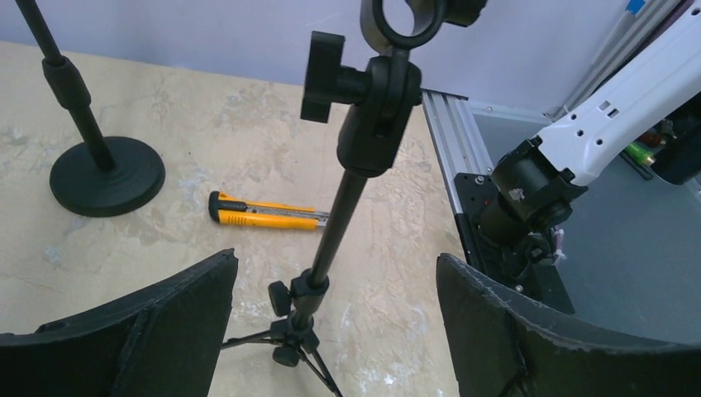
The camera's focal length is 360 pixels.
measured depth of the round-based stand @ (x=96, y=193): 37 cm
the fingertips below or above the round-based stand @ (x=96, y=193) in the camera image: below
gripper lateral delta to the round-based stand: left 27 cm
